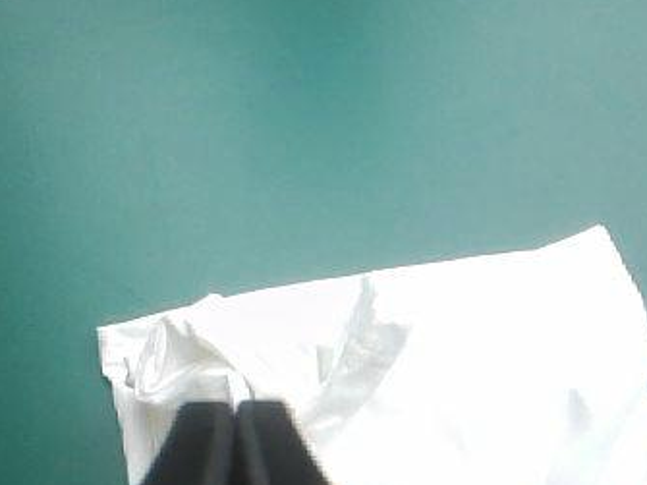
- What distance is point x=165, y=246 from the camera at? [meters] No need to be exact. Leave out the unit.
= 0.51
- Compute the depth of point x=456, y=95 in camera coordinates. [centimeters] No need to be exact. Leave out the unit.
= 57
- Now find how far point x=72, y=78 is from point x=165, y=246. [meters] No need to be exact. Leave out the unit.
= 0.13
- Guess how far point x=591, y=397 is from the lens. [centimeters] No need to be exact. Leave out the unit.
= 49
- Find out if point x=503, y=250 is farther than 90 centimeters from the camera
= no
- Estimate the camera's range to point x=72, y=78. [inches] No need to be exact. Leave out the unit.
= 22
